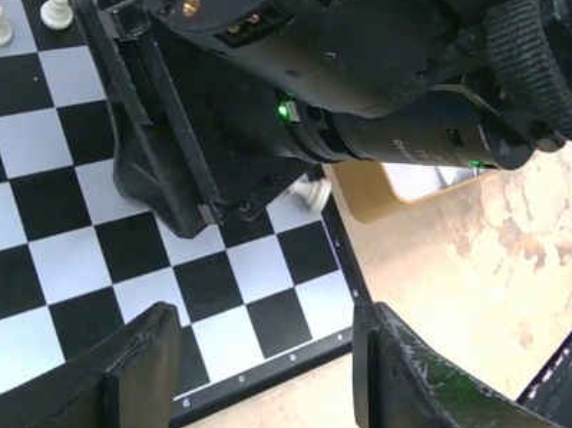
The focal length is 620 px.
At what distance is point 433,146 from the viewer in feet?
0.556

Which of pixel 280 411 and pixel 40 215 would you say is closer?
pixel 40 215

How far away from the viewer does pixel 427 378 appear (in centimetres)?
9.5

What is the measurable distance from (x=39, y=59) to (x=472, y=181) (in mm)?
279

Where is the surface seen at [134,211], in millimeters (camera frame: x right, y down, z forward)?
(-78, -1, 322)

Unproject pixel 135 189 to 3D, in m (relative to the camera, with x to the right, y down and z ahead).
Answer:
(-0.071, -0.012, 0.295)

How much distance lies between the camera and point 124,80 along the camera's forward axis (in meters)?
0.221

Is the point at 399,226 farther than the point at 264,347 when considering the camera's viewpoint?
Yes

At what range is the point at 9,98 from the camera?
0.311 meters

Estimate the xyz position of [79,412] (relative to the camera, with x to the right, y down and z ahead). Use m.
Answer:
(-0.027, 0.026, 0.082)

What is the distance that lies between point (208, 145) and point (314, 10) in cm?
11.6

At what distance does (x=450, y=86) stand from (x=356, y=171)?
230mm

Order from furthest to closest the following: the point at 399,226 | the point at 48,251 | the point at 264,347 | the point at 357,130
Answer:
the point at 399,226, the point at 264,347, the point at 48,251, the point at 357,130

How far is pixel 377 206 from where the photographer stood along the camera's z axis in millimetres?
372

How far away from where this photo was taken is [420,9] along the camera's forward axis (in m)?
0.123

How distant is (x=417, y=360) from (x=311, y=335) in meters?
0.245

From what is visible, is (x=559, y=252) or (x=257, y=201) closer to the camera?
(x=257, y=201)

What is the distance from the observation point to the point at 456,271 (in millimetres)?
418

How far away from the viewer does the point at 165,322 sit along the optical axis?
12.7 cm

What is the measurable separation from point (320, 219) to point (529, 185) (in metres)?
0.196

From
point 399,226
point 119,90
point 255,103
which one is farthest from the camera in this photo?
point 399,226

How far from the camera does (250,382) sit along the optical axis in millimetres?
324
